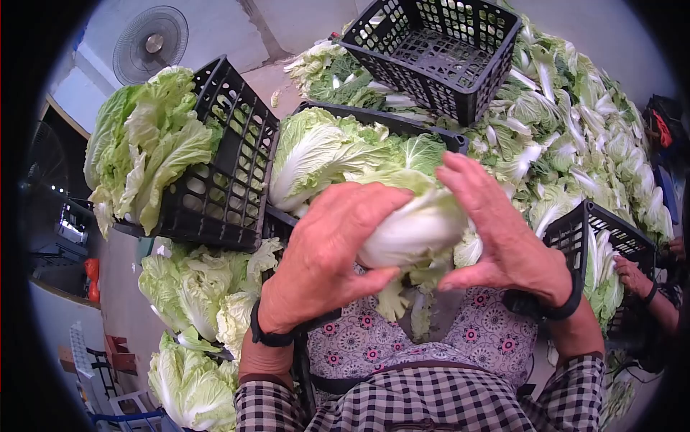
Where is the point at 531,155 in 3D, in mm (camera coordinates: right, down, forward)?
(538, -208, 534)

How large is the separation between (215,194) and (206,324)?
11.29 inches

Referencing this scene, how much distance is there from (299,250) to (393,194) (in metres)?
0.077

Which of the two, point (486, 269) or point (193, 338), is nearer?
point (486, 269)

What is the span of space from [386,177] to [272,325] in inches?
8.29

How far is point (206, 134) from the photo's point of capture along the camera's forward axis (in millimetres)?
229

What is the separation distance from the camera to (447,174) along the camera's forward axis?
6.72 inches

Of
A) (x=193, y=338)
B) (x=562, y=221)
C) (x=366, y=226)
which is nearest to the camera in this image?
(x=366, y=226)

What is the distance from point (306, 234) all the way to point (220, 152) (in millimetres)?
303

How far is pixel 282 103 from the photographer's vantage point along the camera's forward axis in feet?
3.314

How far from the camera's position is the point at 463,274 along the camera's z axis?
7.49 inches

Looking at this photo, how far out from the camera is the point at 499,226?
165 millimetres

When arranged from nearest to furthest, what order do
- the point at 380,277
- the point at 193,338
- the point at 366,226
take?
the point at 366,226
the point at 380,277
the point at 193,338

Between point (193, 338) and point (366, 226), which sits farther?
point (193, 338)

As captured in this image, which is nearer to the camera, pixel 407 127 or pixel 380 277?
pixel 380 277

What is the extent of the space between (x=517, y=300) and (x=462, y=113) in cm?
50.3

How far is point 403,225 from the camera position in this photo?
17.8 cm

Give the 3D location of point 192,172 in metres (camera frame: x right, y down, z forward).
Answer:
(-0.280, -0.078, 0.275)

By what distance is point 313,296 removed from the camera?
0.154 metres

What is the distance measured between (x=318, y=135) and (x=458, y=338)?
48.4 cm

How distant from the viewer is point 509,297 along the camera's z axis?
21.7 cm

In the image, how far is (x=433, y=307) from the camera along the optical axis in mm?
598

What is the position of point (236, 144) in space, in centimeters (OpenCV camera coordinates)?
(-25.2, -15.0, 36.8)
